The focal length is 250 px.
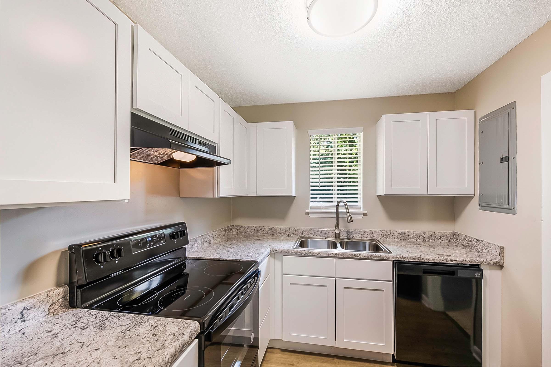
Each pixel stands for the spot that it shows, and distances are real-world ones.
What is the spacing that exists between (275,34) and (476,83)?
6.00 feet

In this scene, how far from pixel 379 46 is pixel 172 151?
151 cm

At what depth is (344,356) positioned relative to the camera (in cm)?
212

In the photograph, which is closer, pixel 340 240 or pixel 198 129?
pixel 198 129

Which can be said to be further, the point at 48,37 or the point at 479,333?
the point at 479,333

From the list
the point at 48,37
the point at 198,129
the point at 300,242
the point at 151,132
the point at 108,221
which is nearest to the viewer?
the point at 48,37

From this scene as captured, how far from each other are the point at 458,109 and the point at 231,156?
2.23m

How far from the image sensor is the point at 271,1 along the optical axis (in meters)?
1.29

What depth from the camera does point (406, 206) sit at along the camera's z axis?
2572 millimetres

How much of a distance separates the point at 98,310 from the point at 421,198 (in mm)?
2706

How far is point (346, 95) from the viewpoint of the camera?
8.48ft

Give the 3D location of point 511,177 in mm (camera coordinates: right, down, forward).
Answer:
(1623, -39, 1722)

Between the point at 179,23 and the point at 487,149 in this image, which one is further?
the point at 487,149

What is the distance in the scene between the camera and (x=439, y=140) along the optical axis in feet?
7.34

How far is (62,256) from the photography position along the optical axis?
3.58 ft

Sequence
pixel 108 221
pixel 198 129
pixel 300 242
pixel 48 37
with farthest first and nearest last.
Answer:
pixel 300 242, pixel 198 129, pixel 108 221, pixel 48 37

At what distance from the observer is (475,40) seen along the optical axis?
5.33ft

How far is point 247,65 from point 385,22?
3.27 ft

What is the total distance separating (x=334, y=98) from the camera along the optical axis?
2.66 m

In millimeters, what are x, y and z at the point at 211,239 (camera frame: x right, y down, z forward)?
(-620, 538, 2420)

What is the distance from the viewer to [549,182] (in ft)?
4.64

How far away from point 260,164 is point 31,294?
6.31 feet

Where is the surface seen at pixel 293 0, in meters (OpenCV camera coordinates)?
(0.09, -0.93, 1.27)
